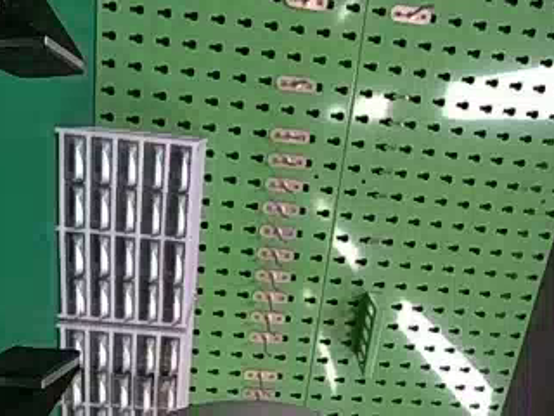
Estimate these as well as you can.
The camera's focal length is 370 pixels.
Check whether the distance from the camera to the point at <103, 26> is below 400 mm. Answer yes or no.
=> No
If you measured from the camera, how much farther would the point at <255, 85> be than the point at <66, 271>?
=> Estimated 103 mm.
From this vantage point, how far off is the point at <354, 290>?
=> Maybe 836 mm.
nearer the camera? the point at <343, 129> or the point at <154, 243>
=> The point at <154, 243>, by the look of it.
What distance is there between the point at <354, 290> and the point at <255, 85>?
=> About 483 mm.
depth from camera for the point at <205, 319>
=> It's about 823 mm away.
